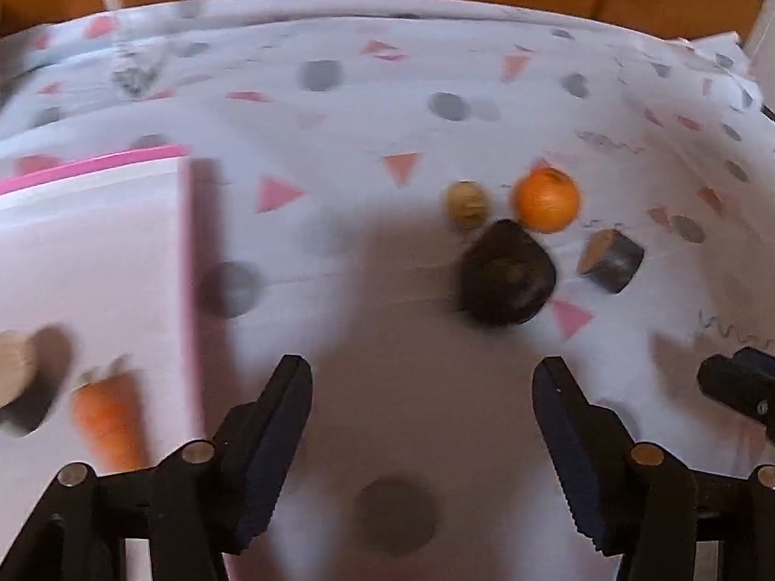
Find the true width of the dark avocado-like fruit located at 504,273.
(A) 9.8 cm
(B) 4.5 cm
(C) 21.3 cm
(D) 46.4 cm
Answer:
B
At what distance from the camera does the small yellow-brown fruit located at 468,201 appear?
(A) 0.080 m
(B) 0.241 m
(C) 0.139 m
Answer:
B
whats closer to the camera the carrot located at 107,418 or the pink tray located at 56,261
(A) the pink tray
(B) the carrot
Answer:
B
